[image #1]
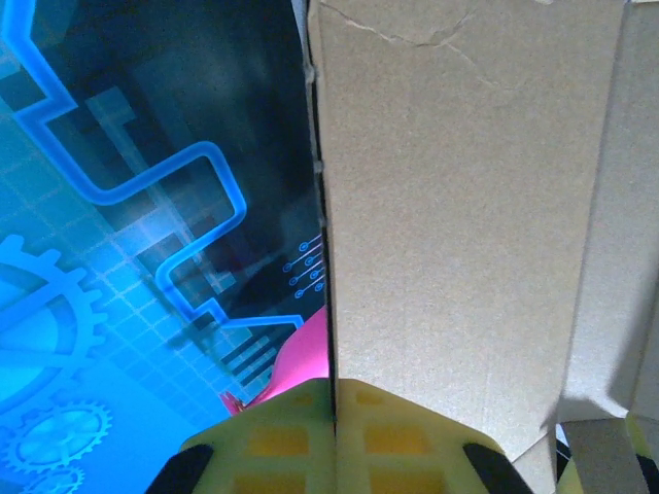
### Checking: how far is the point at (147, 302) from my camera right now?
52.4 cm.

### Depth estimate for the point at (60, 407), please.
52.1 cm.

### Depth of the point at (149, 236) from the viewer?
47.9 cm.

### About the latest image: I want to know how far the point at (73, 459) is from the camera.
57.8 cm.

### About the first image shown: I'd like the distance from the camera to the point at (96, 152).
39.7 cm.

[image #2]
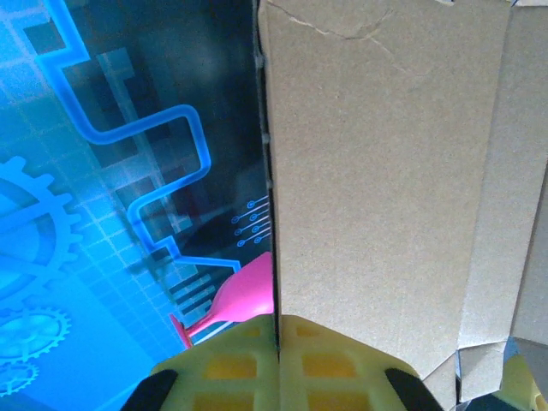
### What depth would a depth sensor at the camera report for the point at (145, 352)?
73.3 cm.

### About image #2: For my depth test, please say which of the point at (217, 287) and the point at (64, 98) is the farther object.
The point at (217, 287).

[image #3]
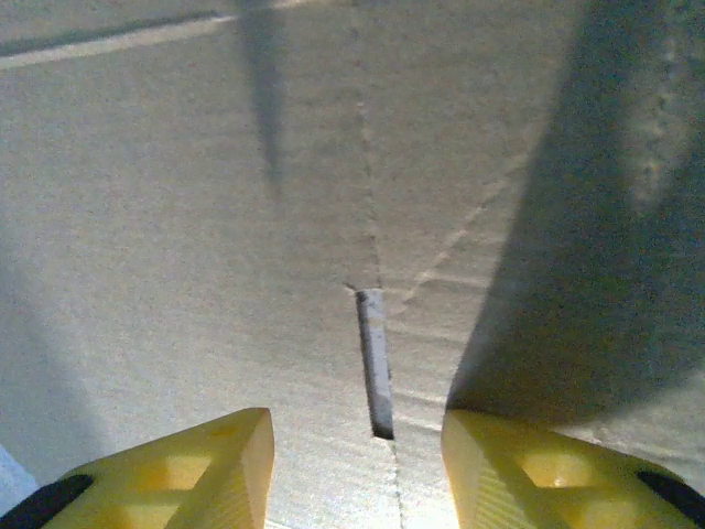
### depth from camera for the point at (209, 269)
10.4 cm.

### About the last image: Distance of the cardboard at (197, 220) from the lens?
9.8 cm.

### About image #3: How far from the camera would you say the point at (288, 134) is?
7.8 cm.

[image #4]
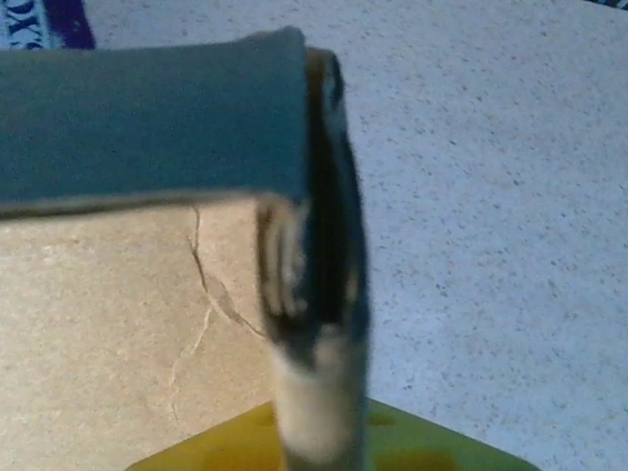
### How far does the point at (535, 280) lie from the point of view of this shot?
37.0 cm.

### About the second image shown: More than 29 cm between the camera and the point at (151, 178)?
Yes.

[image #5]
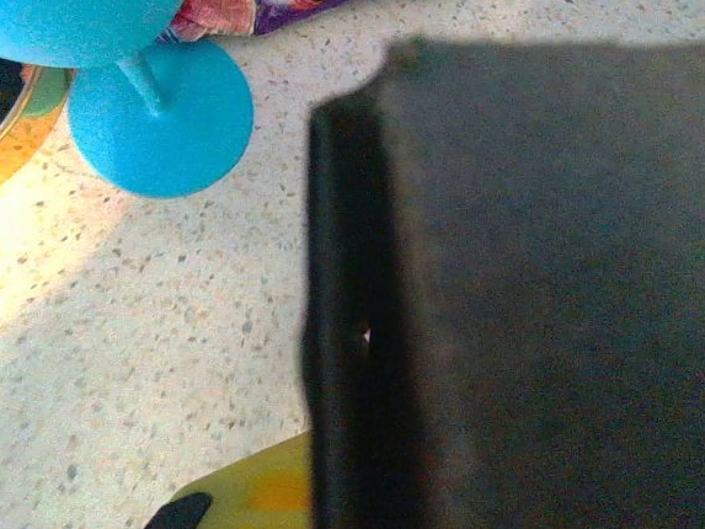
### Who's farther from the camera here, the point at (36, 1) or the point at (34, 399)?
The point at (34, 399).

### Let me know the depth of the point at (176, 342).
19.5 cm.

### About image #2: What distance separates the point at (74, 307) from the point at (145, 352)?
23.8 cm.

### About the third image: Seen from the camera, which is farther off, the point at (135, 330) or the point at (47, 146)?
The point at (135, 330).

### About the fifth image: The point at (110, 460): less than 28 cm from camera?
Yes.

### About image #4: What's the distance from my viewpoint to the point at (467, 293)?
36.1 cm.

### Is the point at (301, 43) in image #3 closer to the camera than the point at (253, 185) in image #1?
Yes.

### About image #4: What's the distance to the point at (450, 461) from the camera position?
6.8 cm.

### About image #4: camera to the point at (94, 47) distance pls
36.6 cm.

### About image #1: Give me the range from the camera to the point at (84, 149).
38.9 cm.

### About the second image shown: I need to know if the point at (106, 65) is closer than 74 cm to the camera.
Yes.

